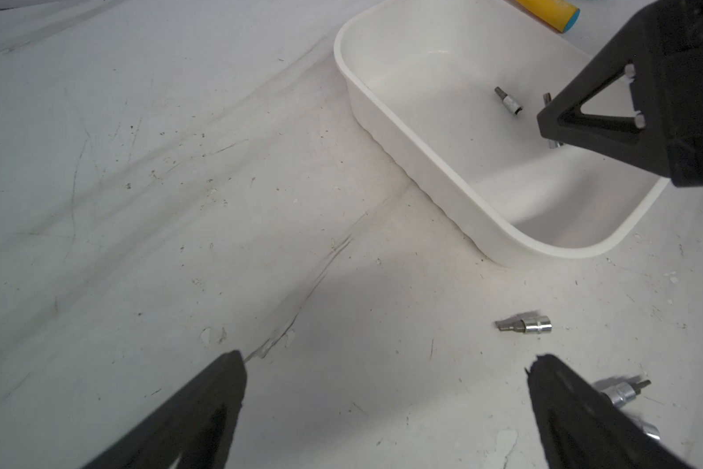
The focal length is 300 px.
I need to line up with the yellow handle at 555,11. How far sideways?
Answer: right by 19.1 cm
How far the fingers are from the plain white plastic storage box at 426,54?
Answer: 30.1 cm
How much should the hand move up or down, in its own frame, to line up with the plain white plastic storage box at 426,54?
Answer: up by 7.6 cm
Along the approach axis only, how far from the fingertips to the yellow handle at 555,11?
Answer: 33.9 cm
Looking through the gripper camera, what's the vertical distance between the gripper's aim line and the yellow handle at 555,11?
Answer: up by 11.7 cm
